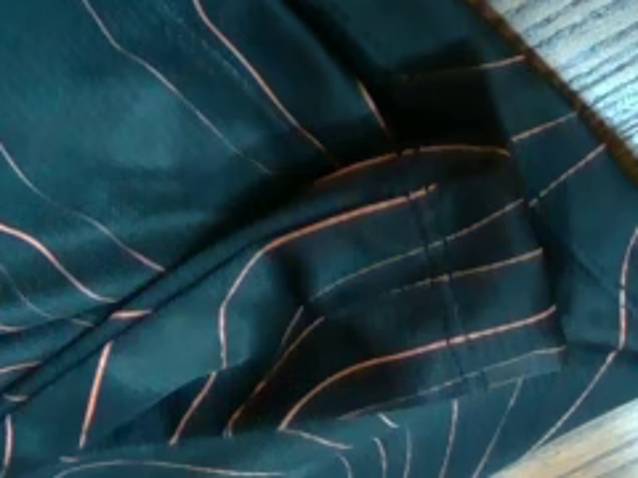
how far away is the point at (424,134) from the camera in this shot
In mm, please.

The camera is 155 mm from the point at (424,134).

Please report the distance between the lens and the point at (267,136). In mm, please.

It's 156 mm away.

From the camera's point of view, which is nearer: the point at (208,258) or the point at (219,471)?

The nearer one is the point at (208,258).

What is the direct line distance between the point at (229,439) and the point at (211,280) (mm)?

My estimate is 47 mm.

How far away does the point at (591,317) sit from the point where this was shot (mm)?

Roughly 172 mm.

